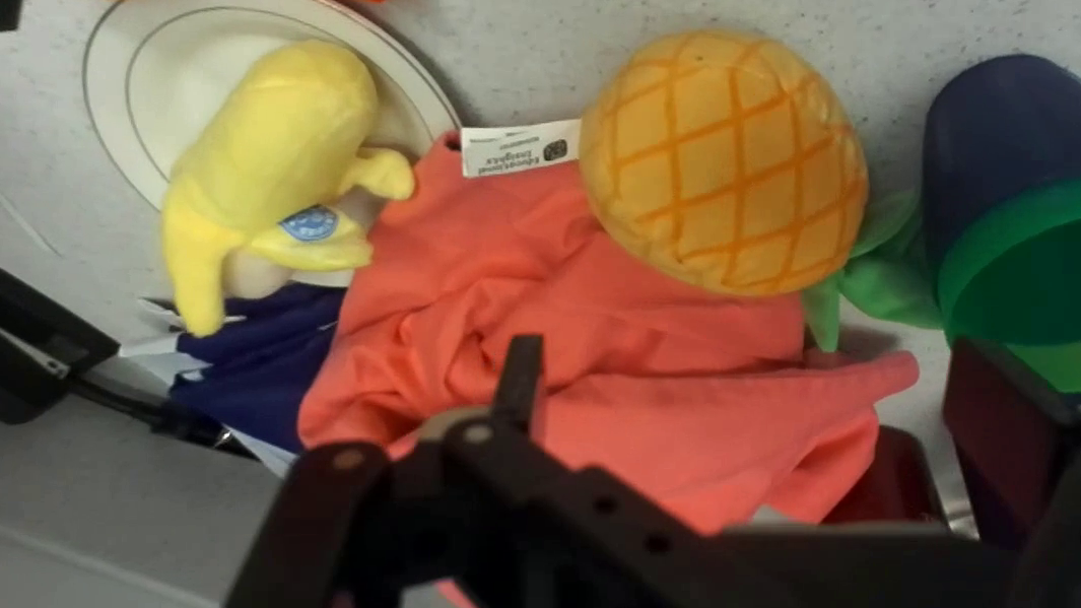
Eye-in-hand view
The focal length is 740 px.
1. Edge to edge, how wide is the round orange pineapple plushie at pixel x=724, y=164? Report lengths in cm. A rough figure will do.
The span of the round orange pineapple plushie at pixel x=724, y=164 from edge to edge is 9 cm.
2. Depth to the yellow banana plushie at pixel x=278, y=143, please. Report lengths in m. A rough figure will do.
Looking through the camera, the yellow banana plushie at pixel x=278, y=143 is about 0.25 m away.
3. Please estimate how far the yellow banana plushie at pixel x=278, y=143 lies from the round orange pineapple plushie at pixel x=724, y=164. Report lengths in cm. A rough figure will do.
distance from the yellow banana plushie at pixel x=278, y=143 to the round orange pineapple plushie at pixel x=724, y=164 is roughly 15 cm
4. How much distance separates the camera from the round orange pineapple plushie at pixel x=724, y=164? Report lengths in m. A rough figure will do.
In camera coordinates, the round orange pineapple plushie at pixel x=724, y=164 has a depth of 0.22 m.
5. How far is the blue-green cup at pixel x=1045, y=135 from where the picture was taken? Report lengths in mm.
Looking through the camera, the blue-green cup at pixel x=1045, y=135 is about 217 mm away.
